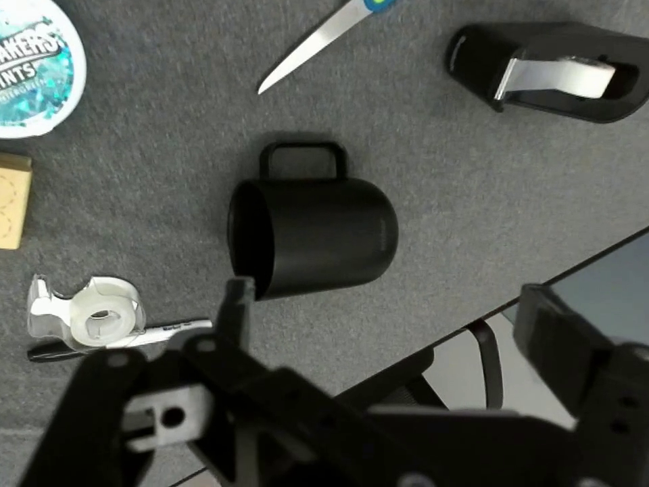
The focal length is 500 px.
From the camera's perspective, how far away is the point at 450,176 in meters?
0.46

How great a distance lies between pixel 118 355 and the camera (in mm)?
104

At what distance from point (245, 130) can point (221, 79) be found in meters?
0.04

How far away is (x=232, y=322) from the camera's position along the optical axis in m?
0.13

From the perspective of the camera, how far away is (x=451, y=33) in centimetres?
36.2

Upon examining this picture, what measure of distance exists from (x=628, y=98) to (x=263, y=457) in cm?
40.2

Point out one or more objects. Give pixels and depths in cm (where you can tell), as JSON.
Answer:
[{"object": "black tape dispenser", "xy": [554, 70], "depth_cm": 34.0}, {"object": "clear tape roll", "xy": [101, 314]}, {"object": "black mug", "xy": [331, 233], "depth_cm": 31.9}]

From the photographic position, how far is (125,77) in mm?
280

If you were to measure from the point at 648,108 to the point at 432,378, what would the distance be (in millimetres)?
993

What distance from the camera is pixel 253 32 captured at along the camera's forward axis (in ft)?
0.98

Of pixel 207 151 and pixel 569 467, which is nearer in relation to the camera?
pixel 569 467

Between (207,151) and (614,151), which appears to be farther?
(614,151)

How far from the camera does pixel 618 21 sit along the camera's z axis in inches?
16.92

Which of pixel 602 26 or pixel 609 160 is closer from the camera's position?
pixel 602 26

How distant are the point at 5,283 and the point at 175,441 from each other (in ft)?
0.90

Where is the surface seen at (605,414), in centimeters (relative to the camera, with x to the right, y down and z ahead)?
(5.0, 3.0, 9.0)

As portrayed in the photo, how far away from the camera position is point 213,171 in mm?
344

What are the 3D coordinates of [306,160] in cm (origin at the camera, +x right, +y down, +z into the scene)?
(-1.4, -6.2, 37.4)
